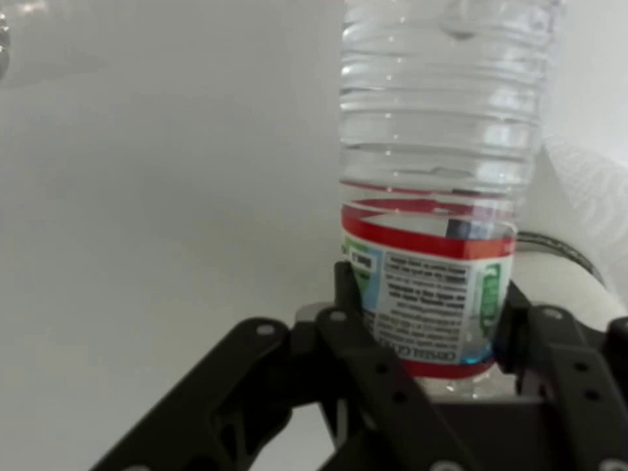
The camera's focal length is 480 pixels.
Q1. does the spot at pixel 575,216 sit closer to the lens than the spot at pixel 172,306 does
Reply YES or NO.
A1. YES

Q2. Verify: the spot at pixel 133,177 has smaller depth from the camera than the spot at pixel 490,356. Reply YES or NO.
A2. NO

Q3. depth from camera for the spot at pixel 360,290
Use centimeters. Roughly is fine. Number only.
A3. 14

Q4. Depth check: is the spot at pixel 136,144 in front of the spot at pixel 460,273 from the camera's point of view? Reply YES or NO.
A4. NO

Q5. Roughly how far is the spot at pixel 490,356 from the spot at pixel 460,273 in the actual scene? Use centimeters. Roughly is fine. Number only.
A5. 3

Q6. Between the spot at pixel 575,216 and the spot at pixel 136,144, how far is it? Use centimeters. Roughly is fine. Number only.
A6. 24

